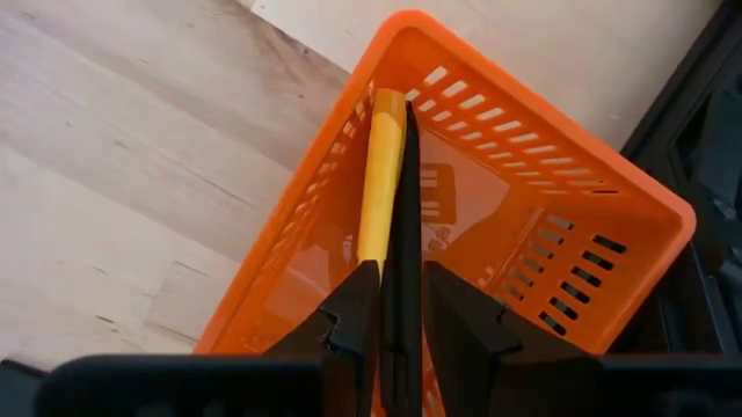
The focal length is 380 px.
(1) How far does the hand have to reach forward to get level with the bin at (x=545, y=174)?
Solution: Roughly 3.4 centimetres.
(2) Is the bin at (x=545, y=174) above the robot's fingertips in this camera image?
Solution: Yes.
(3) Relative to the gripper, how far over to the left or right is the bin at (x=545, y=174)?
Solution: Close to 5.2 centimetres right.
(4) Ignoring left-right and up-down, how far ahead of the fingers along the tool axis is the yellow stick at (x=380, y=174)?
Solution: The yellow stick at (x=380, y=174): 1.4 centimetres.
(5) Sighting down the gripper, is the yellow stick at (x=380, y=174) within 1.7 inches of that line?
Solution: Yes.
